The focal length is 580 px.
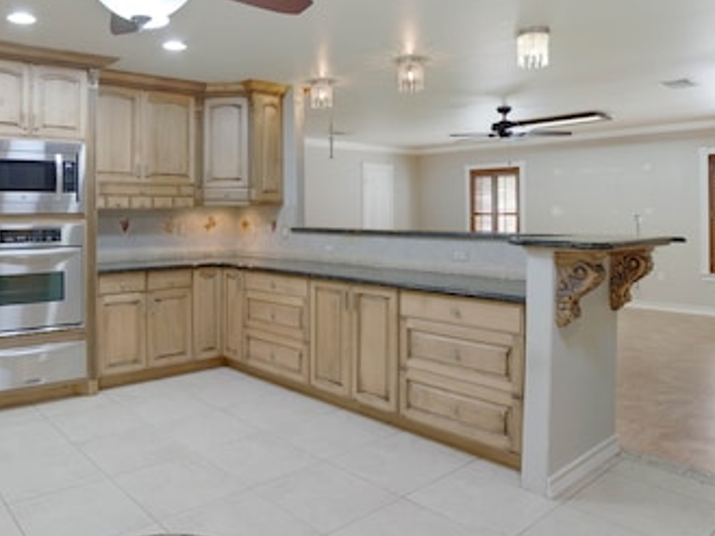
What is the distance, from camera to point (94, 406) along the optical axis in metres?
3.69

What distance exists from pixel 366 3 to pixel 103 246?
285 cm

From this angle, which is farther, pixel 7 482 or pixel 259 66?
pixel 259 66

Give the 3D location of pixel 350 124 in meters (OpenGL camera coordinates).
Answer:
(-0.13, 1.91, -7.69)

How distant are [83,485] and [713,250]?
7.88m

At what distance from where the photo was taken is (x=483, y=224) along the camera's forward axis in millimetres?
10385

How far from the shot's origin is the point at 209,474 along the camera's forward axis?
9.42 feet

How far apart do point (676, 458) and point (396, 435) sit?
1415 millimetres

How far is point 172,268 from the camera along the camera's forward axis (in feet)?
14.2

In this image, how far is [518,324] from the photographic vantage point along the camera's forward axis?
10.0ft

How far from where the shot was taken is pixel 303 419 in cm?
372

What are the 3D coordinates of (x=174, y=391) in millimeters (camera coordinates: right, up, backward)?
(-1331, -890, -4094)

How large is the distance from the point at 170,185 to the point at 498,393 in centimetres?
284

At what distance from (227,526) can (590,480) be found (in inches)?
70.9

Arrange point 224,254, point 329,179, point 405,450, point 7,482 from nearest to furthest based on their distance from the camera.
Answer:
point 7,482, point 405,450, point 224,254, point 329,179

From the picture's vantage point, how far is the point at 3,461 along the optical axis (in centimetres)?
281

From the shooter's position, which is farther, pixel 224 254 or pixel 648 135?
pixel 648 135

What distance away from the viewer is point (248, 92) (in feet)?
15.3

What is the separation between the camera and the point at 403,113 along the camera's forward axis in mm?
7001

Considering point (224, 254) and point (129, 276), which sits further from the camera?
point (224, 254)

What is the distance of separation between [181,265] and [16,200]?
53.6 inches

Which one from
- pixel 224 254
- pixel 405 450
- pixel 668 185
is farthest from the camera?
pixel 668 185

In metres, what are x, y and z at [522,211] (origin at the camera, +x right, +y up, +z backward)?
(2.45, 0.92, -9.73)
